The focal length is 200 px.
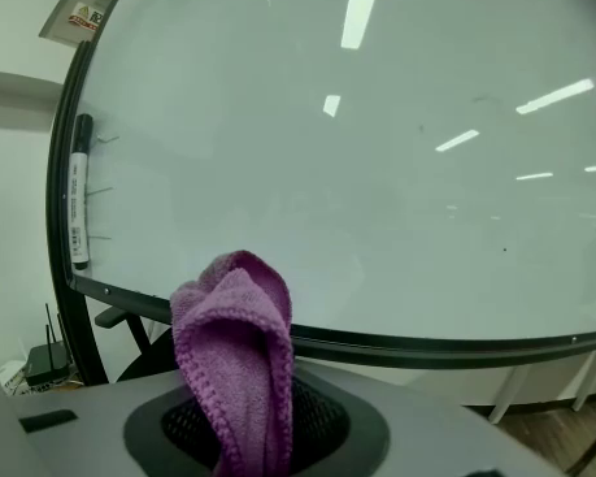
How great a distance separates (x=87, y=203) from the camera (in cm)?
12.0

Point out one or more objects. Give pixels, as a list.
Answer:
- cloth [238, 354]

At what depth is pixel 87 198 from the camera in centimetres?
12.0

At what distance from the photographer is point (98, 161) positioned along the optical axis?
0.112 metres

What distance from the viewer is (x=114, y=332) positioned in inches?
22.37
